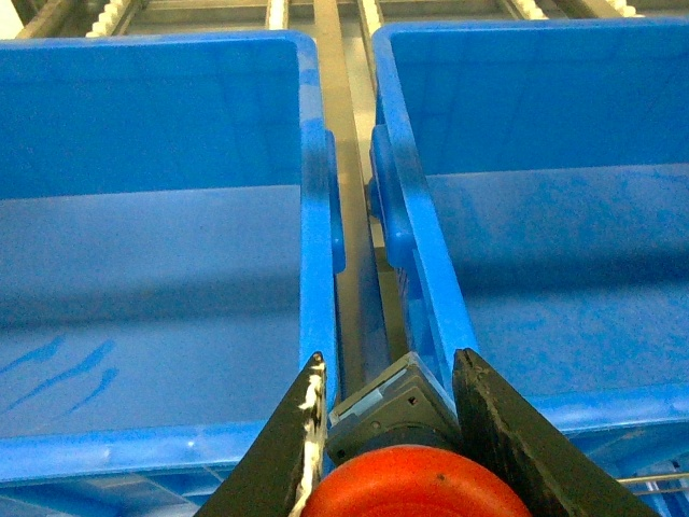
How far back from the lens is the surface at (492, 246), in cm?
42.5
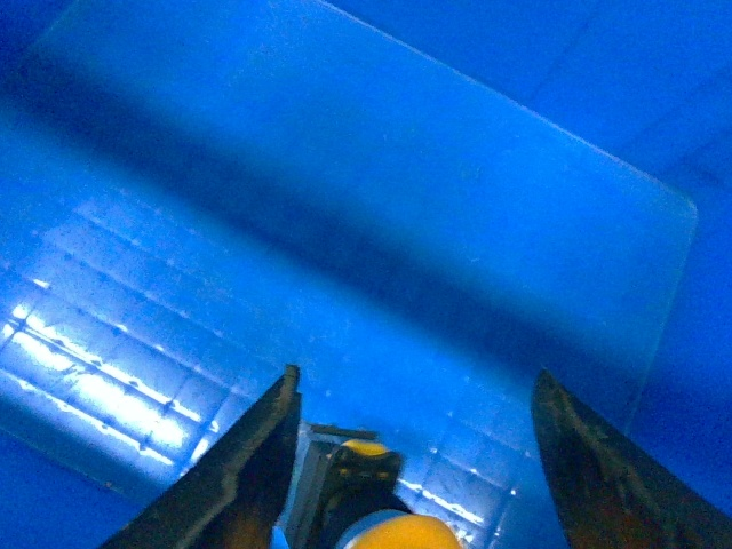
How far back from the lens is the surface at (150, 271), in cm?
24.2
